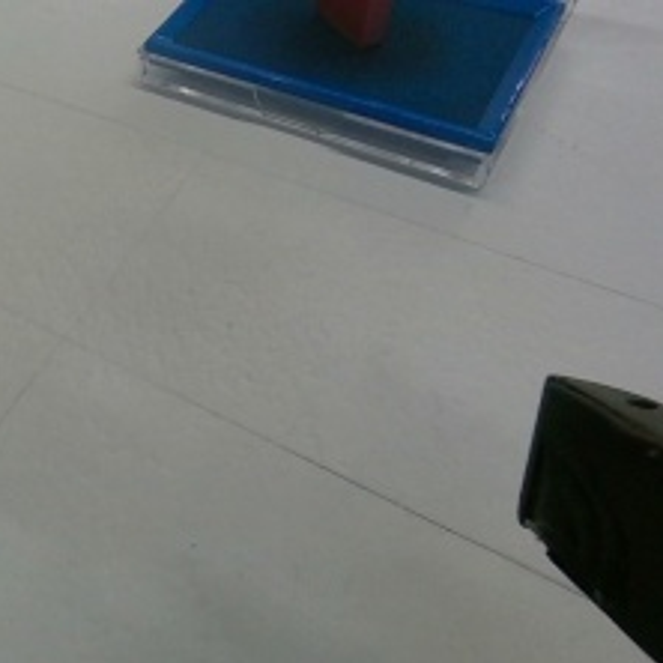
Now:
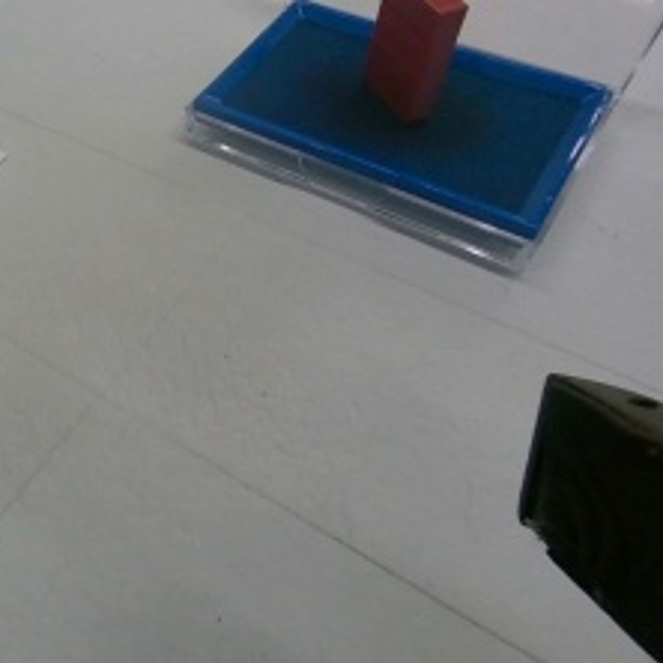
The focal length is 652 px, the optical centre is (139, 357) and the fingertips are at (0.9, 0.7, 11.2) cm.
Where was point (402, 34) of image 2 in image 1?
out of view
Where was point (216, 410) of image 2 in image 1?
[182, 344]
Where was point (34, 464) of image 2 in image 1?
[1, 409]
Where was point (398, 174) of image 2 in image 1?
[355, 99]
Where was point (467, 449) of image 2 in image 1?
[434, 363]
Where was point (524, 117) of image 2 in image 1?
[478, 35]
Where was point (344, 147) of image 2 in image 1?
[300, 77]
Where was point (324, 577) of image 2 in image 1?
[296, 497]
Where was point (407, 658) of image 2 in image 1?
[382, 568]
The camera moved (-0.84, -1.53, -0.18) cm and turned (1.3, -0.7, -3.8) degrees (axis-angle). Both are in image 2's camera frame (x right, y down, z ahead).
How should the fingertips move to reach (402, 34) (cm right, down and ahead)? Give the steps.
Same point in image 1: out of view, so can't triangulate
Estimated depth ≈ 22.3 cm
Right of the camera ≈ 9.1 cm
Down from the camera ≈ -11.2 cm
From the fingertips = (right, down, depth) − fingertips = (9.1, -11.2, 22.3) − (0.9, 0.7, 11.2) = (8.2, -11.9, 11.1) cm
Between the fingers? no
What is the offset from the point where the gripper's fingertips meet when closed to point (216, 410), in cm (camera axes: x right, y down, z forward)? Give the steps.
Same point in image 1: (182, 344)
Lens distortion: small
Without the rotation = (182, 344) rotated by (-1.3, 0.7, 3.8) degrees = (190, 362)
Shift in y = 362 − 410 = -48 px
Pixels from centre = 362 − 357 = 5 px
Depth = (focal length × move down − pixels from centre × move ahead) ÷ shift = (652 × (-1.53) − 5 × (-0.18)) ÷ (-48) = (-997.56 − (-0.9)) ÷ (-48) = -996.66 ÷ (-48) = 20.8 cm
Right of the camera = (x − centre x) × depth ÷ focal length = (216 − 139) × 20.8 ÷ 652 = 2.5 cm
Down from the camera = (y − centre y) × depth ÷ focal length = (410 − 357) × 20.8 ÷ 652 = 1.7 cm
From the fingertips = (right, down, depth) − fingertips = (2.5, 1.7, 20.8) − (0.9, 0.7, 11.2) = (1.6, 1.0, 9.6) cm
Between the fingers? no
